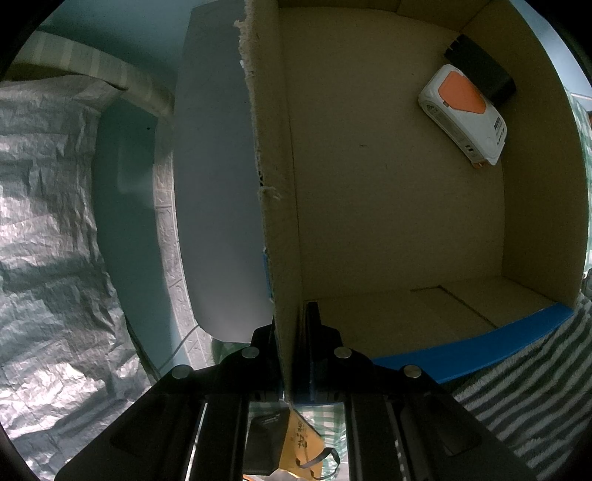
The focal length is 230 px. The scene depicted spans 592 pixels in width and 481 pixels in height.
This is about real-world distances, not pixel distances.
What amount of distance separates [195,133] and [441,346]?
23.0 centimetres

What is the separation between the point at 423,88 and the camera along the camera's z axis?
0.132m

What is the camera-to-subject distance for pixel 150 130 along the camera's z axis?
0.386 m

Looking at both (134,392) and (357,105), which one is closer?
(357,105)

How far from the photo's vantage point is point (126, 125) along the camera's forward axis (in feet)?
1.003

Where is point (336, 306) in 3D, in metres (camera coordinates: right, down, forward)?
(0.030, 0.042, 0.161)

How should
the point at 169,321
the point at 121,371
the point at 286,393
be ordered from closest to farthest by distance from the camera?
1. the point at 286,393
2. the point at 121,371
3. the point at 169,321

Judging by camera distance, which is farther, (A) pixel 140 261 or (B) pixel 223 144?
(A) pixel 140 261

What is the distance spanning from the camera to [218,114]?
0.155m

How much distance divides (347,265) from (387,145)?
0.098 metres

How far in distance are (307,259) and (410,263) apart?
3.32 inches

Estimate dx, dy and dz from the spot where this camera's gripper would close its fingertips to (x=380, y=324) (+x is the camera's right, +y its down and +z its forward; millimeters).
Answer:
(54, 13, 0)

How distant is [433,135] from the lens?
14.3 centimetres

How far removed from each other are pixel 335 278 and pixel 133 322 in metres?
0.412

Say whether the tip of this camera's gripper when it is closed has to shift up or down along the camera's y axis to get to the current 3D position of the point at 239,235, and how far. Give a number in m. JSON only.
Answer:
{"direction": "up", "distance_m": 0.046}

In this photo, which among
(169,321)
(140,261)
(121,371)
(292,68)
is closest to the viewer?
(292,68)

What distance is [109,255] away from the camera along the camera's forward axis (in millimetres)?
291

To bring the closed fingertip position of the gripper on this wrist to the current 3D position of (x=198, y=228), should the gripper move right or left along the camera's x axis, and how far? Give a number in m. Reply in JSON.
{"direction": "left", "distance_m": 0.079}

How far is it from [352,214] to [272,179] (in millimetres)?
107

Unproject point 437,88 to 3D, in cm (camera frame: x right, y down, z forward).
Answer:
(11.1, -12.6, 11.6)

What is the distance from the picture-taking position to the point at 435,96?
118 mm

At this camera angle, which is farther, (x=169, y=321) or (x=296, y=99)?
(x=169, y=321)

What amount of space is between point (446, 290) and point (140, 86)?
16.52 inches

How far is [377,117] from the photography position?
0.472 ft

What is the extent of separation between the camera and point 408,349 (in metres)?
0.101

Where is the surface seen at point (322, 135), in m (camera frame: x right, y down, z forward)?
(0.020, -0.083, 0.150)

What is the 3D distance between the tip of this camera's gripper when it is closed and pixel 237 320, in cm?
8.0
